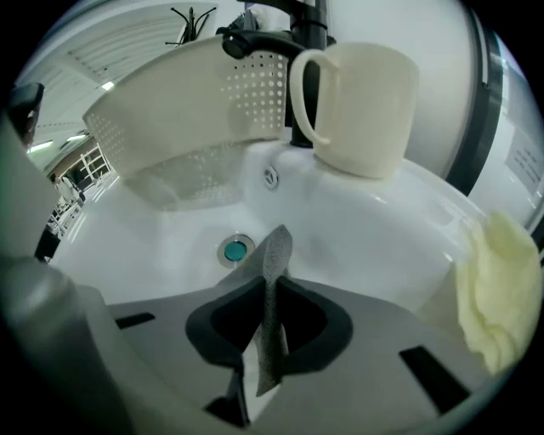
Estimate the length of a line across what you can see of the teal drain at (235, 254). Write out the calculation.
Actual size ~ 3.4 cm
Endpoints: (235, 240), (235, 262)
Size in the image = 262 - 240 = 22 px
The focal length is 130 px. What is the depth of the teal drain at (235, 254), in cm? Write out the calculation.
Distance = focal length * actual size / size in the image = 130 * 3.4 / 22 = 20.1 cm
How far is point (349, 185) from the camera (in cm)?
10.7
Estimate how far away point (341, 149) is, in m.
0.100
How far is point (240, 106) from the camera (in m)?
0.140
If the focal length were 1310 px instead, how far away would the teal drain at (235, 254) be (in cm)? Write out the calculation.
Distance = focal length * actual size / size in the image = 1310 * 3.4 / 22 = 202.5 cm
